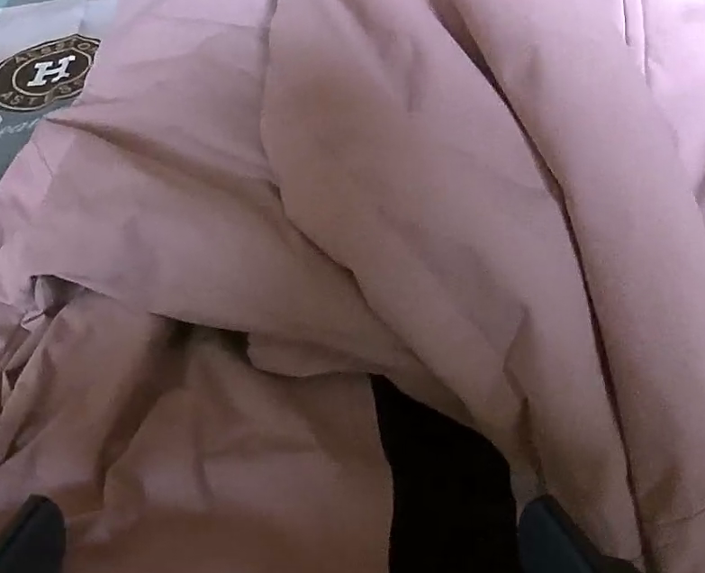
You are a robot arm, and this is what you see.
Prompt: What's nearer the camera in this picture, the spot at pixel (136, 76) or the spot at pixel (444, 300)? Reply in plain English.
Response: For the spot at pixel (136, 76) versus the spot at pixel (444, 300), closer to the camera is the spot at pixel (444, 300).

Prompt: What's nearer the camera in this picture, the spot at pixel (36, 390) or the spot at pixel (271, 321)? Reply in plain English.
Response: For the spot at pixel (36, 390) versus the spot at pixel (271, 321), closer to the camera is the spot at pixel (36, 390).

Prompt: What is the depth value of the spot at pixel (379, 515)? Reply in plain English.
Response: From the viewpoint of this photo, the spot at pixel (379, 515) is 0.133 meters away.

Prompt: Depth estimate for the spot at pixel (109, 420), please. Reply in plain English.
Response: The distance from the camera to the spot at pixel (109, 420) is 0.122 meters.

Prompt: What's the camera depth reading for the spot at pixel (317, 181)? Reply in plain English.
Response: Seen from the camera, the spot at pixel (317, 181) lies at a depth of 0.140 meters.

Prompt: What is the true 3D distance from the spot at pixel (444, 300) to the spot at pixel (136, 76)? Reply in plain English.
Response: A string stretched from the spot at pixel (444, 300) to the spot at pixel (136, 76) would measure 0.127 meters.

